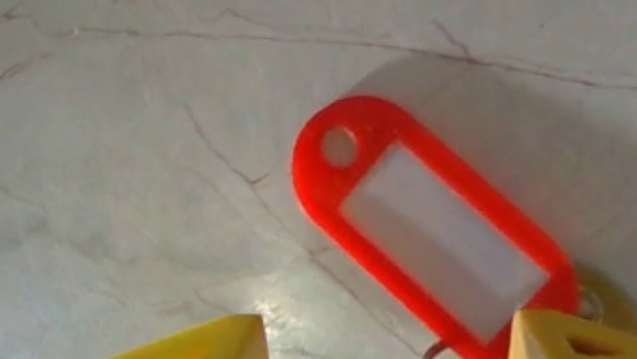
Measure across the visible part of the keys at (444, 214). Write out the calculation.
Actual size ~ 2.4 cm
Edge pixels: (380, 284), (482, 173)
Size in the image = sqrt((482 - 380)**2 + (284 - 173)**2) = 151 px
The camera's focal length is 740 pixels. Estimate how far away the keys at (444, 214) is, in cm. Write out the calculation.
Depth = focal length * actual size / size in the image = 740 * 2.4 / 151 = 11.8 cm
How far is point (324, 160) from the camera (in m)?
0.11
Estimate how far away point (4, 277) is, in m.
0.13
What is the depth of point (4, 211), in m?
0.13
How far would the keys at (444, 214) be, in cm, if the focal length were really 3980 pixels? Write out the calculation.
Depth = focal length * actual size / size in the image = 3980 * 2.4 / 151 = 63.3 cm
